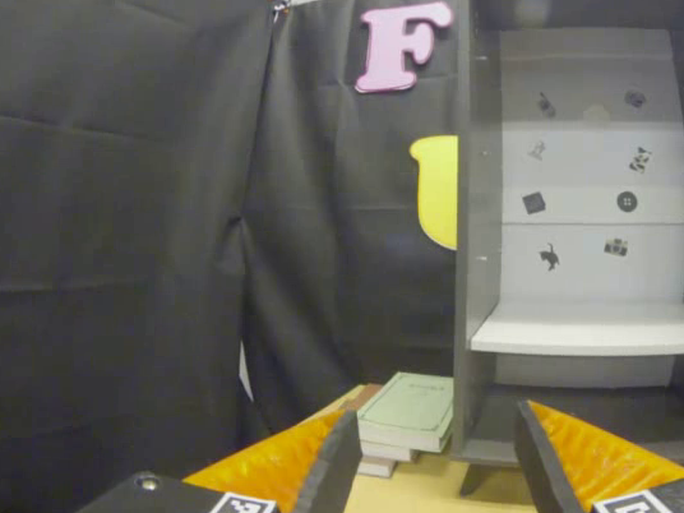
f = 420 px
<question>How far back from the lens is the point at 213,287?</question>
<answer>From where the picture was taken, the point at 213,287 is about 120.8 centimeters away.</answer>
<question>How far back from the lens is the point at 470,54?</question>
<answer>From where the picture was taken, the point at 470,54 is about 47.9 centimeters away.</answer>
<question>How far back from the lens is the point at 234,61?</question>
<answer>From where the picture was taken, the point at 234,61 is about 117.5 centimeters away.</answer>
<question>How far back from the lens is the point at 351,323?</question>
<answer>From where the picture was taken, the point at 351,323 is about 119.4 centimeters away.</answer>
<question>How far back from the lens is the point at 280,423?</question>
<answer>From where the picture was taken, the point at 280,423 is about 139.2 centimeters away.</answer>
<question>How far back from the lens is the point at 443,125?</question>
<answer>From where the picture was taken, the point at 443,125 is about 102.1 centimeters away.</answer>
